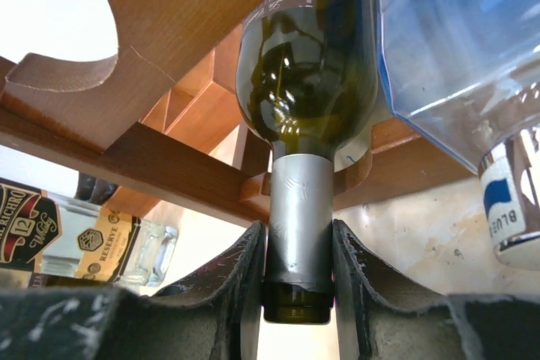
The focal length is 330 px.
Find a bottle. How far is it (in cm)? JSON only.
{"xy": [61, 236], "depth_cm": 26.0}
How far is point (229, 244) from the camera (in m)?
0.260
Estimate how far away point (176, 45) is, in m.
0.083
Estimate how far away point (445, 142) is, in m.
0.086
